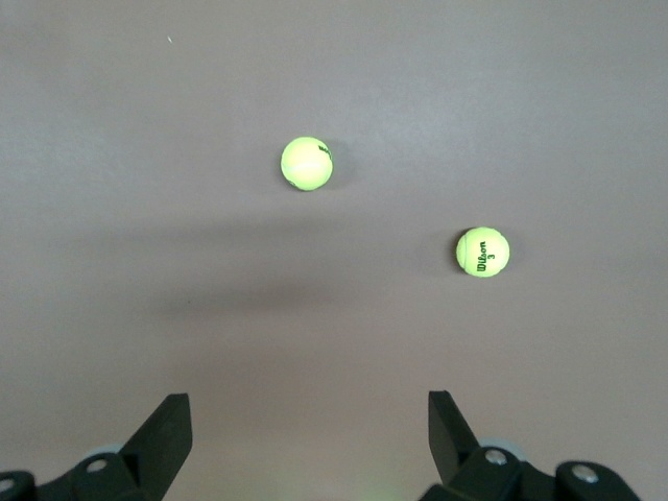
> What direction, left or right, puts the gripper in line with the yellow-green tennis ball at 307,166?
left
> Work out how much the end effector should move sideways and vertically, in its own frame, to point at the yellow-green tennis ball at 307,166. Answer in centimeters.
left 2.2 centimeters / up 12.6 centimeters
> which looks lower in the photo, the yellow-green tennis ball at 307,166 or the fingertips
the fingertips
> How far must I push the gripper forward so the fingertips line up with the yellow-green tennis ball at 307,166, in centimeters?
approx. 35.6 centimeters
